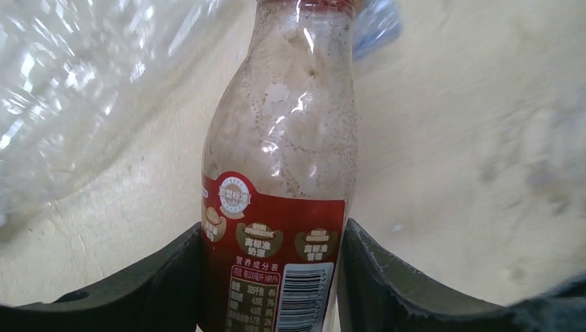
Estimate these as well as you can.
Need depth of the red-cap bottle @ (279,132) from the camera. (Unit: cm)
10.6 centimeters from the camera.
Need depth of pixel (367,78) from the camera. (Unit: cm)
23.5 centimeters from the camera.
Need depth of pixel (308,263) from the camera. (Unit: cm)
11.2 centimeters from the camera.
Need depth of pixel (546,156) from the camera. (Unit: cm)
26.5 centimeters from the camera.
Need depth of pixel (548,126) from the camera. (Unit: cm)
26.4 centimeters from the camera.
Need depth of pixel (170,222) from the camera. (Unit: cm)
21.3 centimeters from the camera.
